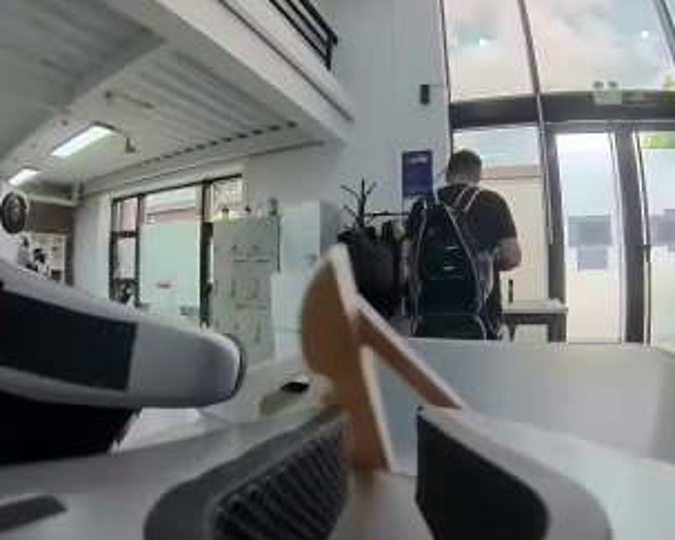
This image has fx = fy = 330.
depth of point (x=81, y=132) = 2.71 m
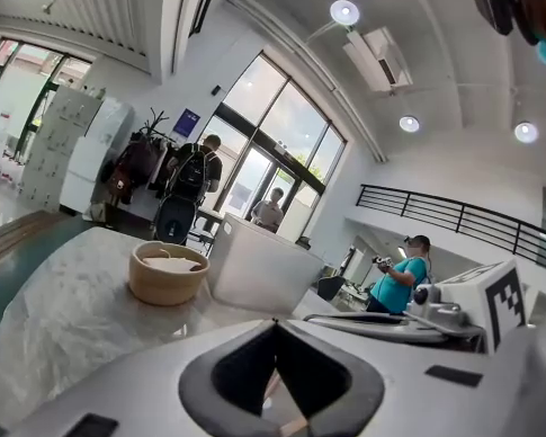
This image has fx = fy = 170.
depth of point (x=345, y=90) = 4.06 m
